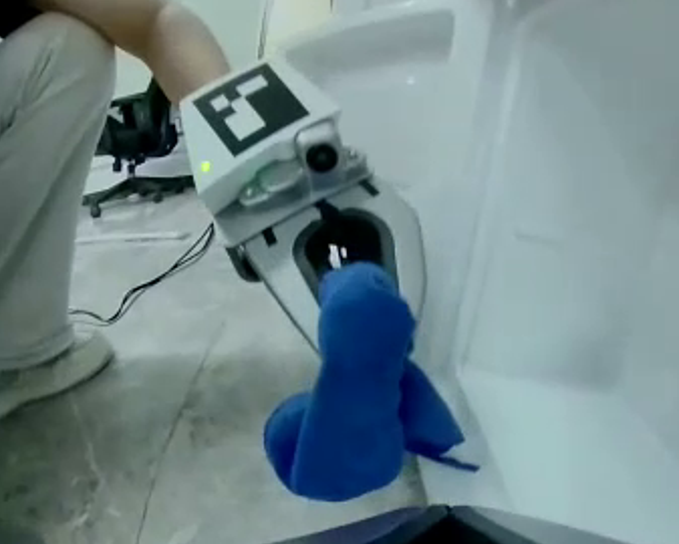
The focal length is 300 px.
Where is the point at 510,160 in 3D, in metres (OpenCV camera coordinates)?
(0.122, -0.092, 0.210)

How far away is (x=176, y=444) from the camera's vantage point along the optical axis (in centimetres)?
29.6

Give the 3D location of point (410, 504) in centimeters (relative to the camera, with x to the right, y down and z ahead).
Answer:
(5.0, 19.8, 20.7)

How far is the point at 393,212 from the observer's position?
191mm

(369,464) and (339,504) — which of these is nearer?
(369,464)

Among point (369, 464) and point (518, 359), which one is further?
point (518, 359)

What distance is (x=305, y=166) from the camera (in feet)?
0.610

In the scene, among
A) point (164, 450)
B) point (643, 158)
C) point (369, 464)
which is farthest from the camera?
point (164, 450)

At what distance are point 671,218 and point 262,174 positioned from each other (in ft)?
1.030

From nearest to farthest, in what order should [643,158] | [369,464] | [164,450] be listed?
[369,464]
[643,158]
[164,450]

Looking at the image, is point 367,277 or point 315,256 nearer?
point 367,277

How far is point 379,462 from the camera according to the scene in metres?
0.127

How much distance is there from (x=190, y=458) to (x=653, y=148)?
51.3 centimetres

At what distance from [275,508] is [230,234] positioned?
222mm

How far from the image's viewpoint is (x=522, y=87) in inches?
7.51

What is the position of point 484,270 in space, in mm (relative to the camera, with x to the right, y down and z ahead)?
(120, -5, 241)

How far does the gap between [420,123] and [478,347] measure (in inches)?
8.84

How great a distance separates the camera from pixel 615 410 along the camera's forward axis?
0.184 m

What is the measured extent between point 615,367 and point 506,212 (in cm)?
19.3

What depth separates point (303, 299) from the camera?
0.576 ft

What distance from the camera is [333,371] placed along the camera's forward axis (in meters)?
0.129

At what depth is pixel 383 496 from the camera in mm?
220

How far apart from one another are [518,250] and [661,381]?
17.9cm
